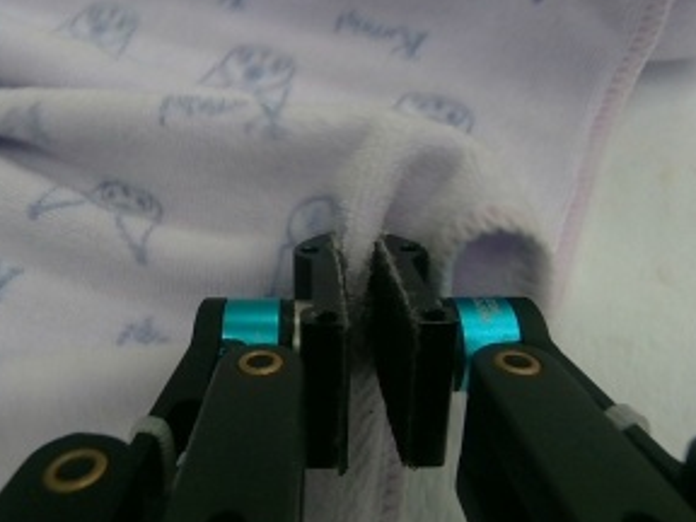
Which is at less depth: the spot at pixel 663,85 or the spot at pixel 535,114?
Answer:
spot at pixel 535,114
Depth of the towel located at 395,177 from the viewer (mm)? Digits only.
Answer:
111
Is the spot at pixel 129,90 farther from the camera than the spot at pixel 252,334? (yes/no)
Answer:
yes
